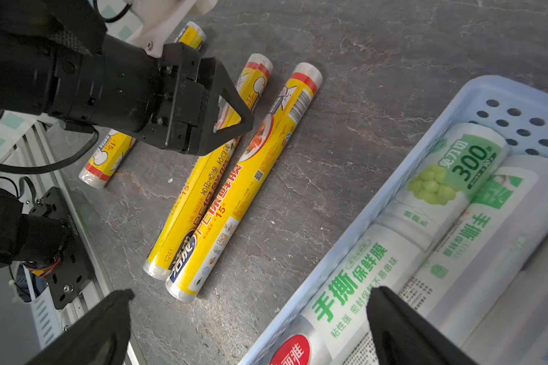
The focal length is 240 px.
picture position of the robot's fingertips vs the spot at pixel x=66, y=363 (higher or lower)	higher
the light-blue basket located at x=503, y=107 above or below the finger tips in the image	above
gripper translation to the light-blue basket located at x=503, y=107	20.6 cm right, 4.2 cm up and 13.7 cm forward
